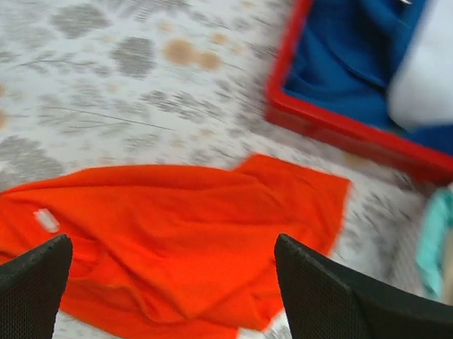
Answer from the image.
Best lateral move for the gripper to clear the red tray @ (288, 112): left.
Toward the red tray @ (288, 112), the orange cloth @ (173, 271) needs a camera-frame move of 12 centimeters to the right, 17 centimeters up and 0 centimeters back.
